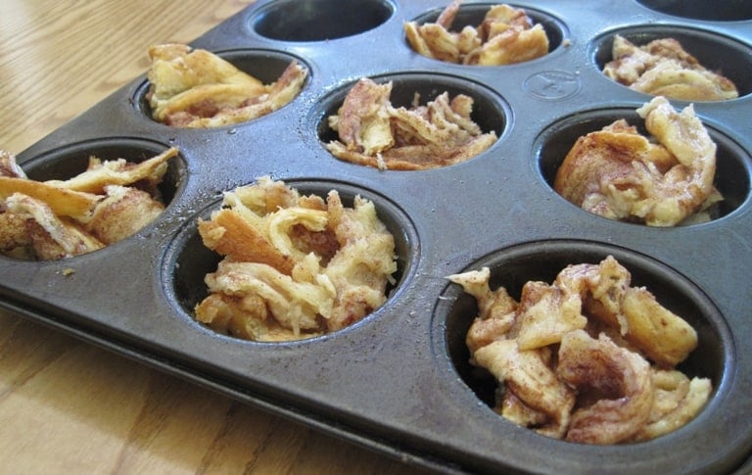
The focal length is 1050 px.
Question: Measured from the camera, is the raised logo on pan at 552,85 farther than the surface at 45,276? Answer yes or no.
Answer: Yes.

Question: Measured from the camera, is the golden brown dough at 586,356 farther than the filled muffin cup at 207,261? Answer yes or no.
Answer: No.

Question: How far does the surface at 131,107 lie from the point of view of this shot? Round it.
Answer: 36 centimeters or so.

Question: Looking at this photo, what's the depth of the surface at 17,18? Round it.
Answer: 47 centimeters, roughly.

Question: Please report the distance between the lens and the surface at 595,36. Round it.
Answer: Looks like 39 centimeters.

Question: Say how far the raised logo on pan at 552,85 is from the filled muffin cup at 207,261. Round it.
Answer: Around 13 centimeters.

